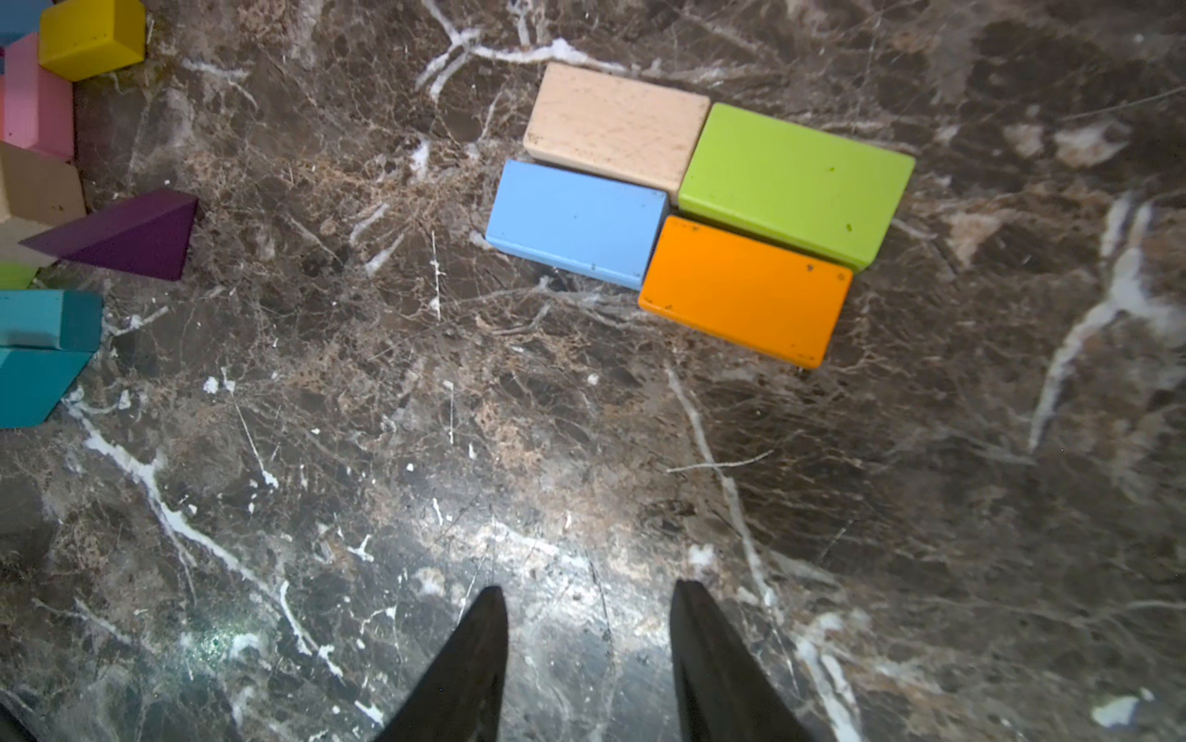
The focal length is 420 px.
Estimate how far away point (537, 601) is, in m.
0.158
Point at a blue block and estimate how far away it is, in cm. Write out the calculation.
Pixel: (578, 222)
Edges: (495, 198), (655, 242)
Span in the image = √((655 − 495)² + (242 − 198)²) = 166 px
True span ≈ 6.0 cm
Depth = focal length × true span ÷ span in the image = 420 × 6.0 ÷ 166 = 15.2 cm
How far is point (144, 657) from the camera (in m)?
0.212
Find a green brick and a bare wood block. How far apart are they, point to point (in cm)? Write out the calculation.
Green brick: at (800, 187), depth ≈ 12.4 cm
Bare wood block: at (615, 127), depth ≈ 14.0 cm
Gap in the image plane ≈ 6.0 cm
Depth gap = 14.0 − 12.4 = 1.6 cm
Distance = √(gap in the image plane² + depth gap²) = √(6.0² + 1.6²) = 6.2 cm
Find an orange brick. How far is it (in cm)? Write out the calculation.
Pixel: (760, 295)
Edges: (653, 257), (836, 321)
Span in the image = √((836 − 653)² + (321 − 257)²) = 194 px
True span ≈ 5.7 cm
Depth = focal length × true span ÷ span in the image = 420 × 5.7 ÷ 194 = 12.3 cm
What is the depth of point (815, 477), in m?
0.134
